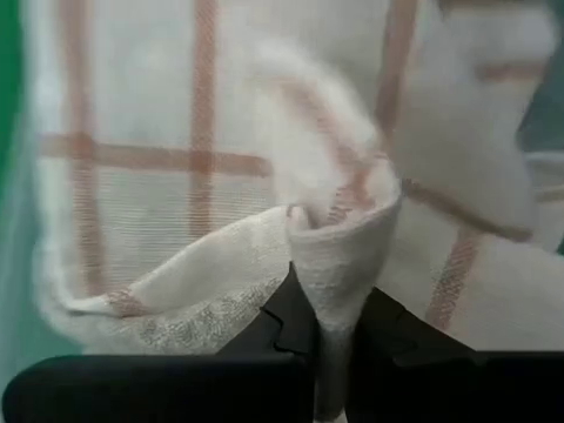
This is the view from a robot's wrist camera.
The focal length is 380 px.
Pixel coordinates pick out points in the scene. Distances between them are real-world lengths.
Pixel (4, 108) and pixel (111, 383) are 31.4 centimetres apart.
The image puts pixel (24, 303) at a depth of 25.2 centimetres.
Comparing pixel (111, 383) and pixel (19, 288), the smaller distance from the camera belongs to pixel (111, 383).
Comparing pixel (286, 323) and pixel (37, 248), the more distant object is pixel (37, 248).
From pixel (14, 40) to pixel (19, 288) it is 18.2 centimetres.
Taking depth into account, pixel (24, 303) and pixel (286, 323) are 25.6 centimetres apart.
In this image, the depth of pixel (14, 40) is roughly 28.0 centimetres.
